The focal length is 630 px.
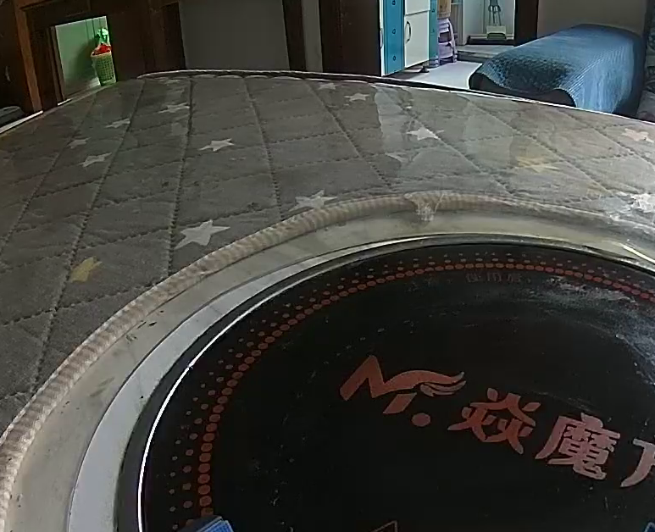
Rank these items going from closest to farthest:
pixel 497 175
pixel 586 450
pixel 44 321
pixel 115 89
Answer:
pixel 586 450, pixel 44 321, pixel 497 175, pixel 115 89

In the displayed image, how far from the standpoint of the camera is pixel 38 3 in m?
2.14

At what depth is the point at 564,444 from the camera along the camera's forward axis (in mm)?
169

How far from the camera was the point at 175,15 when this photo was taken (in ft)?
8.15

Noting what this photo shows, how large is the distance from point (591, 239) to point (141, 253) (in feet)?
0.70

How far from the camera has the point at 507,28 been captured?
13.058 feet

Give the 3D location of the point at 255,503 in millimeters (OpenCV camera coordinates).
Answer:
(-22, 65, 165)

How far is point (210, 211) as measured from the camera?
334mm

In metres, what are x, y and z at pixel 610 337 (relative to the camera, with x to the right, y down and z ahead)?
(0.102, 0.024, 0.209)

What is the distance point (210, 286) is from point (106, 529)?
0.406 feet

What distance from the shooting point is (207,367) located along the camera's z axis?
0.721ft

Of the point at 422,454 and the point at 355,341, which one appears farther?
the point at 355,341

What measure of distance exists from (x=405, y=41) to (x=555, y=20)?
156.5 cm

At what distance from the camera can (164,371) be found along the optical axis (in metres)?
0.22

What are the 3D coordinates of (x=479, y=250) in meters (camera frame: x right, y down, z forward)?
(0.066, -0.008, 0.270)

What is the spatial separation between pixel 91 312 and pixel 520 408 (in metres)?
0.18

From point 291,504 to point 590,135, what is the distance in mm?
335

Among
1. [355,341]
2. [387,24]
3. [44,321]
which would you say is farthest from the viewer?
[387,24]

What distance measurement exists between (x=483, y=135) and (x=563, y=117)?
0.08 metres

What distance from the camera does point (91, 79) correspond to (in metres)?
4.19

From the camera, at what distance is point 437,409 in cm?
18.8

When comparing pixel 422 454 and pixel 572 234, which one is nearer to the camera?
pixel 422 454

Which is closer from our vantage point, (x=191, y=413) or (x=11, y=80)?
(x=191, y=413)
